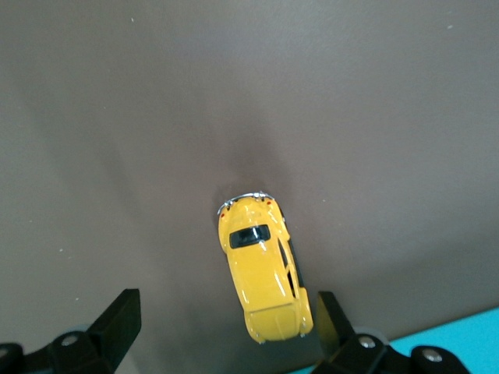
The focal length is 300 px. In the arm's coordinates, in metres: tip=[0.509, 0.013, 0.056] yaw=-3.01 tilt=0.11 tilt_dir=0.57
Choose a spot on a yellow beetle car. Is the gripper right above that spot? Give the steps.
Yellow beetle car: at (253, 235)
Spot straight below the gripper: (238, 272)
Offset right in the image ≈ 0.009 m
Offset up in the image ≈ 0.024 m
Image right, in the arm's axes = (cos(yaw), sin(yaw)) = (cos(-3.01), sin(-3.01)) = (-0.991, -0.131)
Image up, in the arm's axes = (-sin(yaw), cos(yaw)) = (0.131, -0.991)
Move = offset right × image right + offset up × image up = 0.009 × (-0.991, -0.131) + 0.024 × (0.131, -0.991) = (-0.006, -0.025) m
Target = tip + move = (0.509, 0.013) + (-0.006, -0.025) = (0.503, -0.012) m
Distance to move = √((-0.006)² + (-0.025)²) = 0.026 m
Lined up (within 0.02 m)? 0.026 ≥ 0.02, so no
